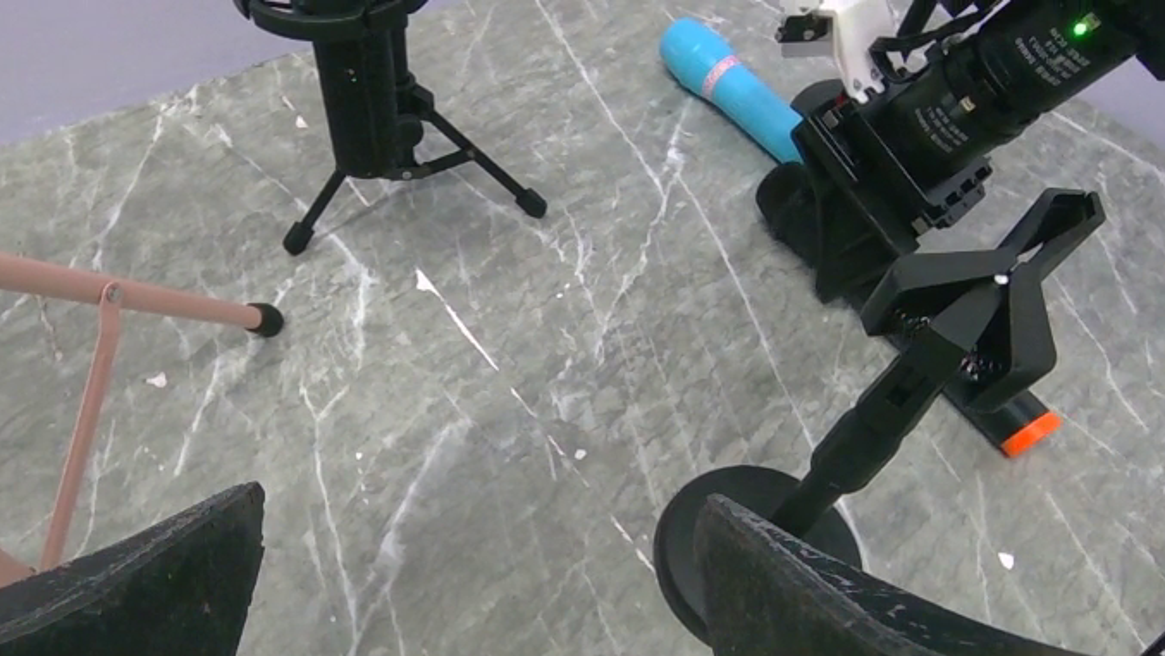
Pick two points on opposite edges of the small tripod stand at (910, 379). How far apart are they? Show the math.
True size: about 24.8 cm
Endpoints: (680, 618), (1090, 194)
Apparent size = sqrt((1090 - 680)^2 + (618 - 194)^2) = 590 px
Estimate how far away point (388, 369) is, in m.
0.463
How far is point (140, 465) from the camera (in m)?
0.420
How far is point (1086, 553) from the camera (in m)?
0.416
